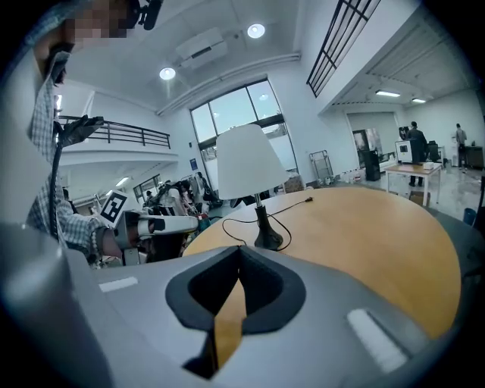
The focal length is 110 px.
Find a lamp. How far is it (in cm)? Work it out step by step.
Position in the image: (255, 162)
Edge pixels: (219, 189), (277, 186)
Span in pixels = sqrt((277 - 219)^2 + (189 - 186)^2) = 58 px
Physical span ≈ 14.3 cm
Depth = focal length * physical span / span in pixels = 110 * 14.3 / 58 = 27.1 cm
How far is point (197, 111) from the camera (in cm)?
392.0
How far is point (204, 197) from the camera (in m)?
4.032
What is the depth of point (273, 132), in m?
3.594
